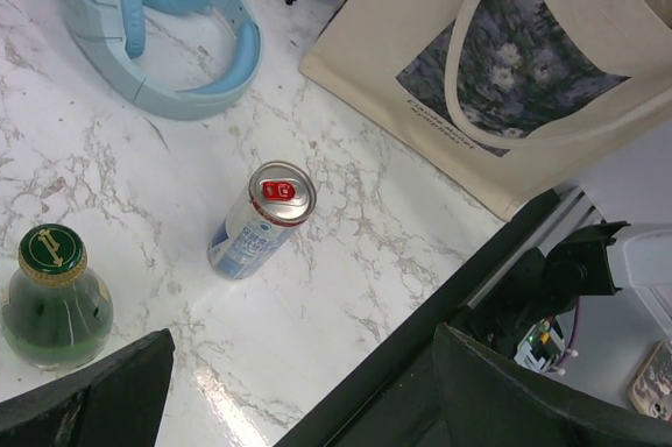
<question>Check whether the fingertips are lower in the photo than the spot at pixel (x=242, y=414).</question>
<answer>no</answer>
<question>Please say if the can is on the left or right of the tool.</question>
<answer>left</answer>
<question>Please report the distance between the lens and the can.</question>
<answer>approximately 33.1 centimeters</answer>
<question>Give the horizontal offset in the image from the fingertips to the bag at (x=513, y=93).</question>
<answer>21.2 centimeters to the right</answer>
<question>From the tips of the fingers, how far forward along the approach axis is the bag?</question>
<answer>approximately 35.6 centimeters</answer>
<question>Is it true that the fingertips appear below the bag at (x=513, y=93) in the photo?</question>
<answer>yes</answer>
